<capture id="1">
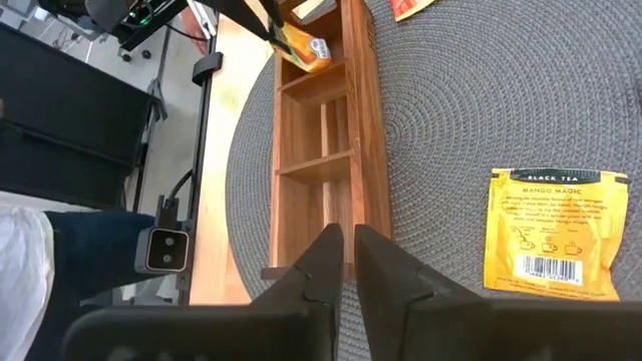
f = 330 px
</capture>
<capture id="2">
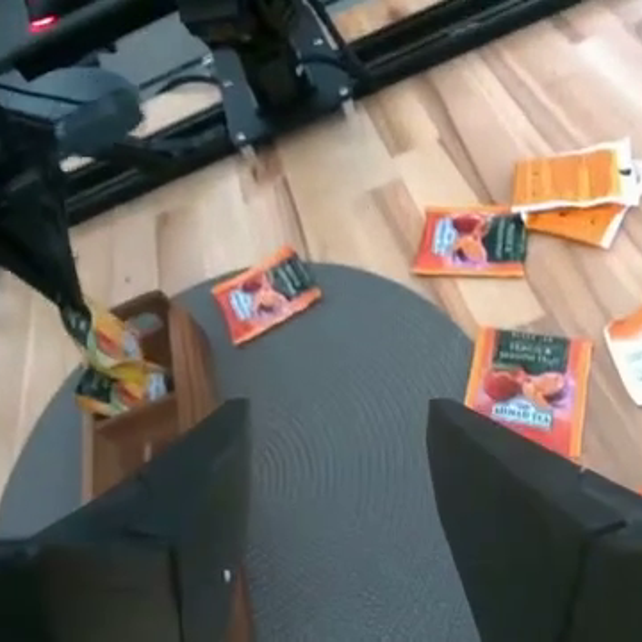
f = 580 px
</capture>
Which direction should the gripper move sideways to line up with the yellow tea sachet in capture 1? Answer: right
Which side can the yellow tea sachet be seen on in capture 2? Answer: right
